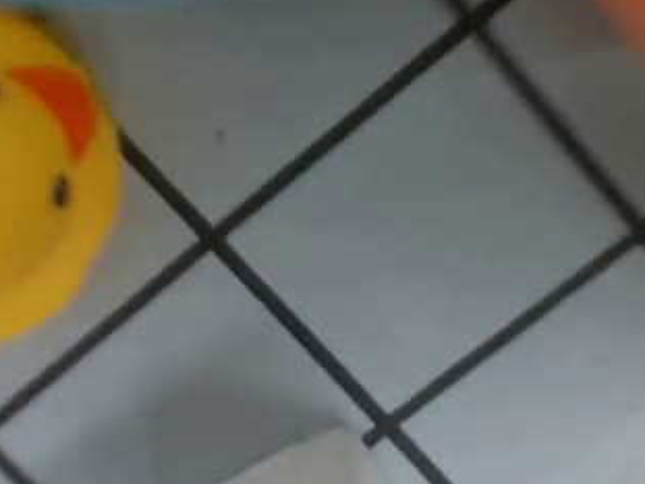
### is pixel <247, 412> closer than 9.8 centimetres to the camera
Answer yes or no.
no

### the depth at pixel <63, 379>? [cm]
around 20.0 centimetres

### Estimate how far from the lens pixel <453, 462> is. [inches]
around 8.0 inches

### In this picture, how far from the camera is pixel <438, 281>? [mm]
around 195 millimetres

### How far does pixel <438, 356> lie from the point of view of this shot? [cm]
around 19.9 centimetres

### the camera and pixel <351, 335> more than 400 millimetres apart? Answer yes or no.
no

